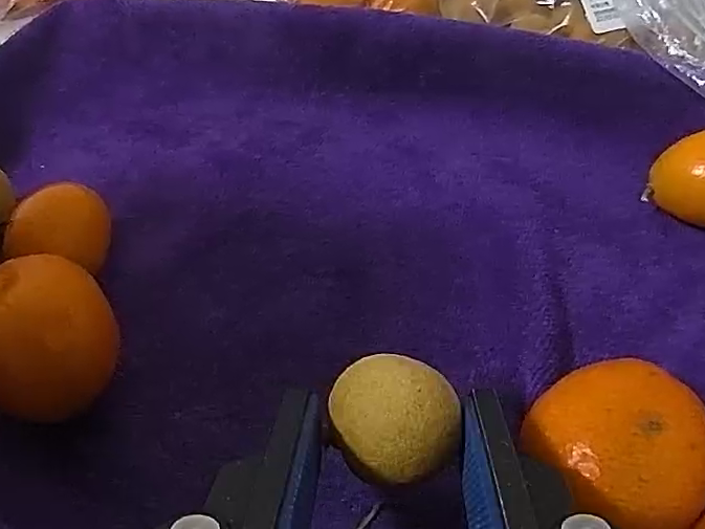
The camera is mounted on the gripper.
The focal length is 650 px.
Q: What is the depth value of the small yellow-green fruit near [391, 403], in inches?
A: 4.3 in
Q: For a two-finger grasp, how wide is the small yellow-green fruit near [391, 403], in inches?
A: 0.9 in
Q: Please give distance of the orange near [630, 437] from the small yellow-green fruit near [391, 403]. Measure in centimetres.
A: 4.4 cm
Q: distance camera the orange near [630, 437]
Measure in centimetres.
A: 10.9 cm
